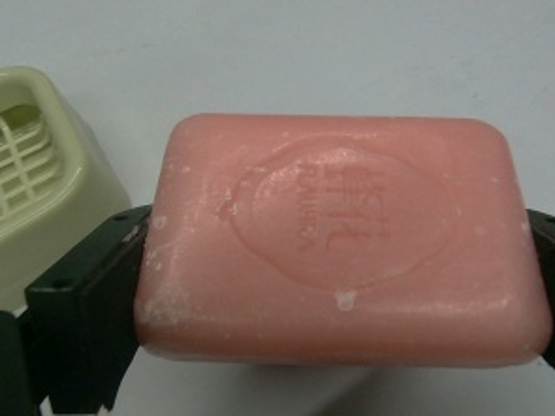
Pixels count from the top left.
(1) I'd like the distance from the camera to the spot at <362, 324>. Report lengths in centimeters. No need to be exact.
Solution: 7cm.
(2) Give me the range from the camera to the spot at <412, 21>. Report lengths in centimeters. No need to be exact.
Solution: 21cm.
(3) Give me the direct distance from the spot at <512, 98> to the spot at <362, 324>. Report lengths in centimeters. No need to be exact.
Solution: 15cm.
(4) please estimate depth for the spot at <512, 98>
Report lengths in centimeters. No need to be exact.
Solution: 17cm.
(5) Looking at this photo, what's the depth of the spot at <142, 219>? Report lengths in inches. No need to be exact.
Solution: 3in.
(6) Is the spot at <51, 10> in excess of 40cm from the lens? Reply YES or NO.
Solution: NO.
